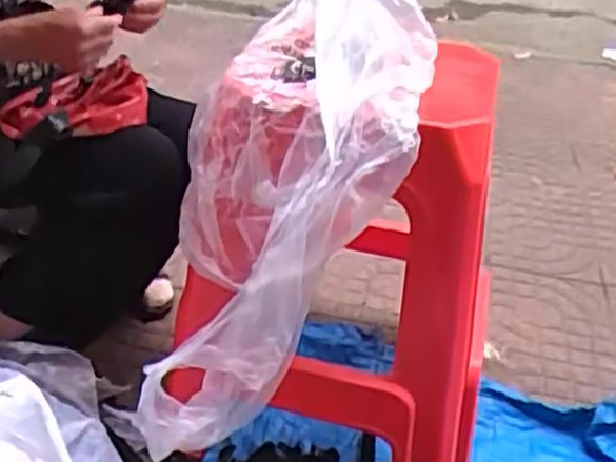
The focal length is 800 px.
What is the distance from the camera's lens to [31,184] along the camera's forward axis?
98.8cm

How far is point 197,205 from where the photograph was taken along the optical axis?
0.901 meters

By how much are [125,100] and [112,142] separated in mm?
68

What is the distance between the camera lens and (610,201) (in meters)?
1.839

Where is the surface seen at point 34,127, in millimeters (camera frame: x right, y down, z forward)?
(-328, -124, 943)

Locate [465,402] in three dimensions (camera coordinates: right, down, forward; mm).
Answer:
(198, 215, 1024)

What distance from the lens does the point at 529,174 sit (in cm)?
192.1

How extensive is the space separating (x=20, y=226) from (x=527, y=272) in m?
0.931

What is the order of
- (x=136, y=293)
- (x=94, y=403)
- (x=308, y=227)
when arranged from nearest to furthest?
(x=308, y=227) → (x=94, y=403) → (x=136, y=293)

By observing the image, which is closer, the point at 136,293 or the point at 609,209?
the point at 136,293

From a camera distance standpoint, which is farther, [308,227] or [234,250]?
[234,250]

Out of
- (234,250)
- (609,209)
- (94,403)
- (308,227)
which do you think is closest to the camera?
(308,227)

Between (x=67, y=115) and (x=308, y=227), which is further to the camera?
(x=67, y=115)

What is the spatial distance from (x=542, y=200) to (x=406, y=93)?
1064 millimetres

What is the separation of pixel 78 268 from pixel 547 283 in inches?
33.37

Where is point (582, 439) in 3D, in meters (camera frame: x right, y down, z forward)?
(0.385, 0.292, 1.152)

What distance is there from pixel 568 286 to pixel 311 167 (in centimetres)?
84.6

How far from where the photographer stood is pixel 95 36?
34.51 inches

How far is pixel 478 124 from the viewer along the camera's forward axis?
0.845 metres

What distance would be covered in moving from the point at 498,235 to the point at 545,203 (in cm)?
23.0

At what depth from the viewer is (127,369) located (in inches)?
46.94

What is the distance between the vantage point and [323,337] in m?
1.224

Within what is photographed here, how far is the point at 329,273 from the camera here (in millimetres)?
1436
